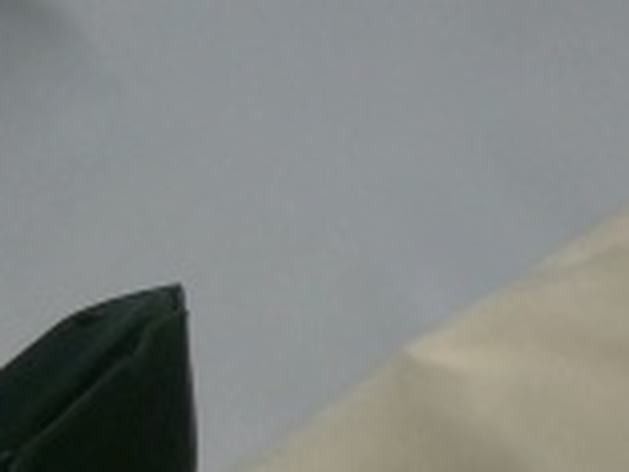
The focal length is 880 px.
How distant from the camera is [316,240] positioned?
23.2 centimetres

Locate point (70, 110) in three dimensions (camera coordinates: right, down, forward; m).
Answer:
(-0.072, -0.038, 0.288)

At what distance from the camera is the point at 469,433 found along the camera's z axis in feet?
0.616

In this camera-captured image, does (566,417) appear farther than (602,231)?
No

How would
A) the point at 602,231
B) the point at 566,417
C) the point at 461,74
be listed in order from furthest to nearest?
1. the point at 461,74
2. the point at 602,231
3. the point at 566,417

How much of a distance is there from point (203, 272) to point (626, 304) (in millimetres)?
108

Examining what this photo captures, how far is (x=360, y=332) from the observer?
21.1 centimetres

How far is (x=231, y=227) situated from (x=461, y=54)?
86 millimetres

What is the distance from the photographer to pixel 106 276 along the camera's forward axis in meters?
0.242

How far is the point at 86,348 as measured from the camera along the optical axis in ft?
0.271

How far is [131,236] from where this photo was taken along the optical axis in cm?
24.9

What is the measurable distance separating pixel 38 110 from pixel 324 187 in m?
0.104

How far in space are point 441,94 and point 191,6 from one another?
101 millimetres

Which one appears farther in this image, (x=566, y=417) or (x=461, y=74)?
(x=461, y=74)

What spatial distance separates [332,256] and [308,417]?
4.5 centimetres

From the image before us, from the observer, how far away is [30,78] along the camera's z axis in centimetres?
30.4

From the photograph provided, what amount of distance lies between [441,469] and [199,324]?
0.074 meters

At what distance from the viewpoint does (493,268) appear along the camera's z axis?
0.696ft

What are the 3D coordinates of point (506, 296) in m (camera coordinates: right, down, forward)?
(0.046, 0.015, 0.206)

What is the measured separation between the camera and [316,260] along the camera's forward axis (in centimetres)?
22.8

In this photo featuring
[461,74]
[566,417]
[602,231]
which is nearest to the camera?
[566,417]

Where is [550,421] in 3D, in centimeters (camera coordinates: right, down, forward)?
(5.2, 4.1, 18.4)
